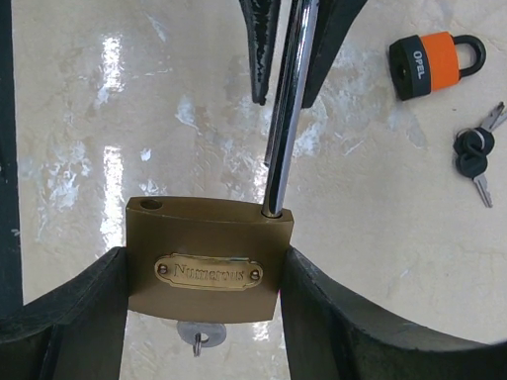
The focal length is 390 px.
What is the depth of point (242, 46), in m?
0.311
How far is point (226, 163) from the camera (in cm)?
31.9
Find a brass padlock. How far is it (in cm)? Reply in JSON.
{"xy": [205, 257], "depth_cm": 13.4}
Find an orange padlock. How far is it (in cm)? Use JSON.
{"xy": [424, 61], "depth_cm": 28.8}
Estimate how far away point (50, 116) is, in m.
0.317
